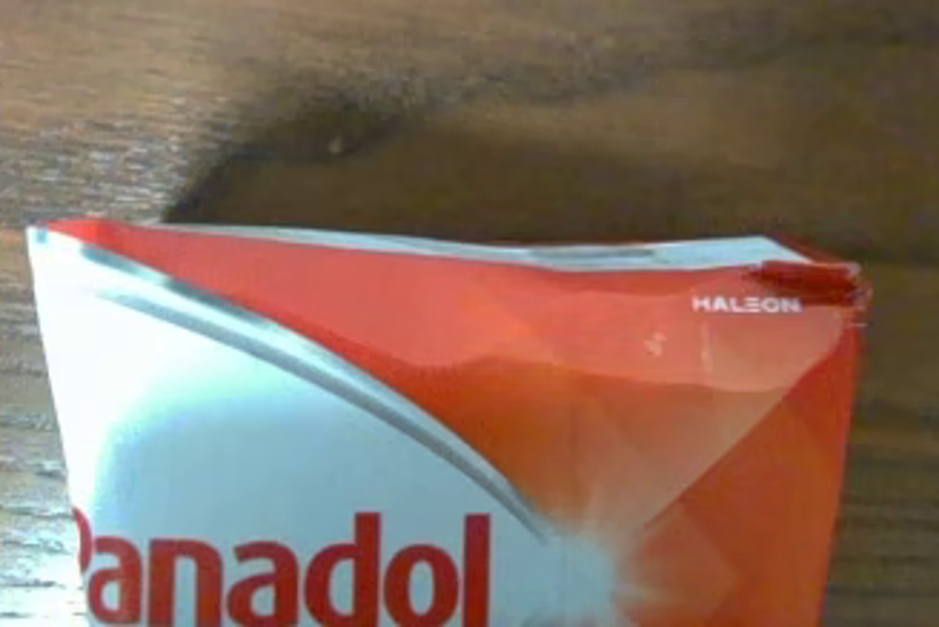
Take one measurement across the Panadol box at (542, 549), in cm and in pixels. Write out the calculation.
Actual size: about 5.9 cm
Opposite edges: (81, 549), (831, 549)
Size in pixels = 831 - 81 = 750 px
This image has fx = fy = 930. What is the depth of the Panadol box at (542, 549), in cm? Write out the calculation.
Depth = focal length * actual size / size in pixels = 930 * 5.9 / 750 = 7.3 cm
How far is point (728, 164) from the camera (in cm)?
10.8
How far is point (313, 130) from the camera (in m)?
0.11
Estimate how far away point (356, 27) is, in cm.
10.6
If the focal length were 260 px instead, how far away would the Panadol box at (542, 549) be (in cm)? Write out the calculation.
Depth = focal length * actual size / size in pixels = 260 * 5.9 / 750 = 2.0 cm
